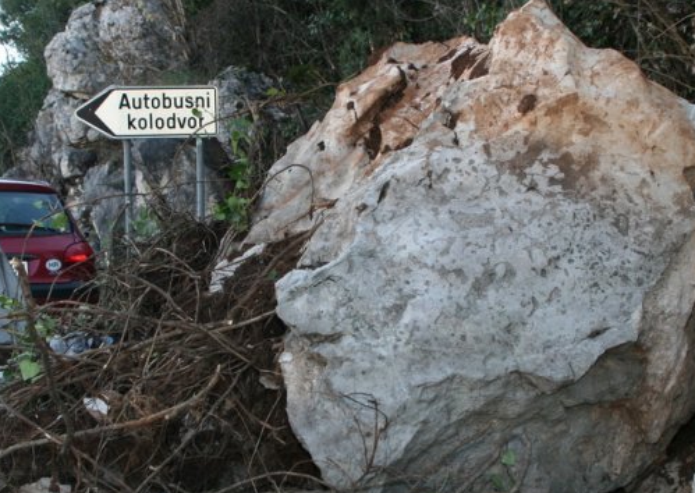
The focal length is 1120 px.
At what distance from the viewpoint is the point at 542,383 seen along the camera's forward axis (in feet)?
13.6

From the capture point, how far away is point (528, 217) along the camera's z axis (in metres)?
4.37

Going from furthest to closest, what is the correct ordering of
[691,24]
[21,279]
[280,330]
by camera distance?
1. [691,24]
2. [280,330]
3. [21,279]

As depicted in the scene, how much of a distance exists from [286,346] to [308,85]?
10836 millimetres

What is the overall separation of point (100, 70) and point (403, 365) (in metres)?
15.0

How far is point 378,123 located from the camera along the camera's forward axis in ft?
19.2

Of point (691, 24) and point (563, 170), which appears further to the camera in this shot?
point (691, 24)

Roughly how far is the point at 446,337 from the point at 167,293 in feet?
5.01

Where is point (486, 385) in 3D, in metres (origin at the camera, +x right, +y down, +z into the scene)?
(0.52, 0.51, 4.15)

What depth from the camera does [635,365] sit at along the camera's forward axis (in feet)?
14.1

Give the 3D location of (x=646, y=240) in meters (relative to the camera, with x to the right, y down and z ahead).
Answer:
(1.15, -0.02, 4.32)

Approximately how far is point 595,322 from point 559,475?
645 mm

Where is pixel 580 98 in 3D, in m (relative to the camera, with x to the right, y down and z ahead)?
(0.95, -0.61, 4.59)

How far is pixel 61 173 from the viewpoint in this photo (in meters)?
19.0

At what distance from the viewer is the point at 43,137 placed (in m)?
19.8

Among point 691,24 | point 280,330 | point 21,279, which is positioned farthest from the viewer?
point 691,24

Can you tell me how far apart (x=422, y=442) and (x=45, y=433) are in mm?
1463

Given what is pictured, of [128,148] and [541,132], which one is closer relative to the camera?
[541,132]

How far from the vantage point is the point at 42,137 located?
1994 cm

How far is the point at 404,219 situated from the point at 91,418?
1529 millimetres

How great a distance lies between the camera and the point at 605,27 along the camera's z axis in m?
9.76

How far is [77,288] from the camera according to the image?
587 centimetres
